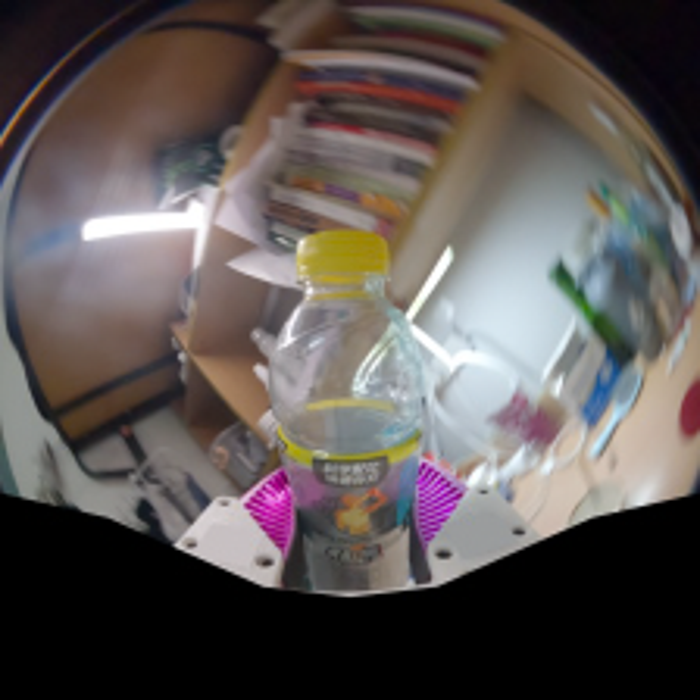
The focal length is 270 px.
In terms of depth, which comes first from the camera: point (504,473) or point (160,485)?
Answer: Point (504,473).
What depth does the camera see point (226,135) at? Give it in millimetres.
Answer: 373mm.
distance from camera to point (548,454)? Give it in millimetres.
Answer: 418mm.
Find out if point (504,317) is farther than 1300mm from the camera
Return a boolean.
Answer: False
